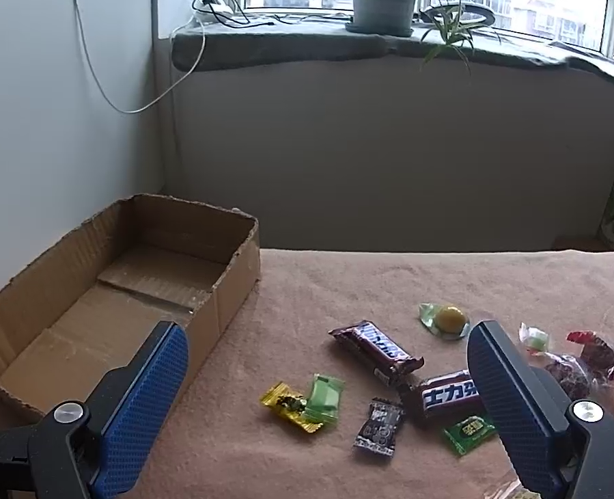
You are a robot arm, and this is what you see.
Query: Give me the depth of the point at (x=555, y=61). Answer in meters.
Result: 0.713 m.
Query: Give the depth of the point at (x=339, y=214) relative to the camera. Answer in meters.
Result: 0.911 m.
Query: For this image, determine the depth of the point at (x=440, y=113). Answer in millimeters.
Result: 787 mm.
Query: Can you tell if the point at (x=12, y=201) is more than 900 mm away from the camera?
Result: No.
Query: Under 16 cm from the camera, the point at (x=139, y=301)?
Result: No.
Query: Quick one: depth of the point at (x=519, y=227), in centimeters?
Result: 93.8 cm.
